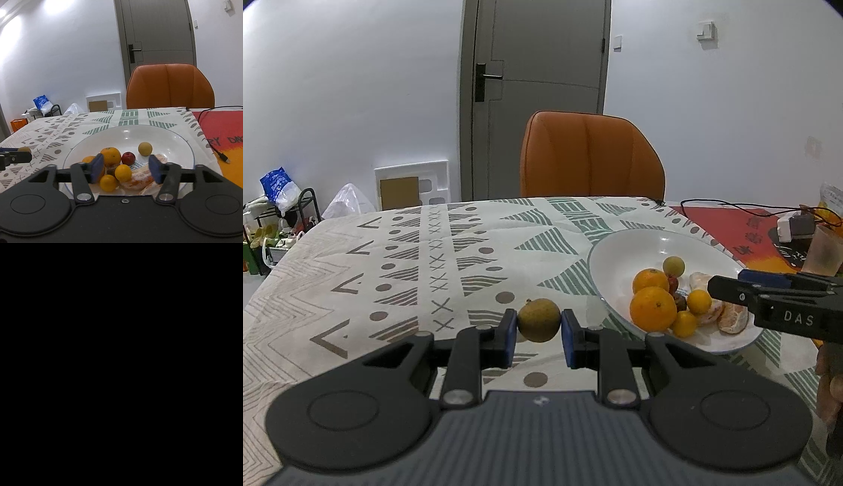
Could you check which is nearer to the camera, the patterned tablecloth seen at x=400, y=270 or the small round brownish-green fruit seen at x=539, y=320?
The small round brownish-green fruit
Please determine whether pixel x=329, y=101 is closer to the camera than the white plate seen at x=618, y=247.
Nope
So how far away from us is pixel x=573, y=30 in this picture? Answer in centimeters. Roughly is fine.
129 centimeters
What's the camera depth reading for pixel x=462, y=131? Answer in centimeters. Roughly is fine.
146 centimeters
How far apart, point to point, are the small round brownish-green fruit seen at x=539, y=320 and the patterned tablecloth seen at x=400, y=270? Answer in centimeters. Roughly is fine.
23 centimeters
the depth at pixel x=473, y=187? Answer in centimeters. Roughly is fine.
164 centimeters
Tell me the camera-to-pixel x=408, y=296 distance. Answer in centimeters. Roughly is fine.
25 centimeters
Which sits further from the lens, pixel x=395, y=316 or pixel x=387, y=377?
Pixel x=395, y=316
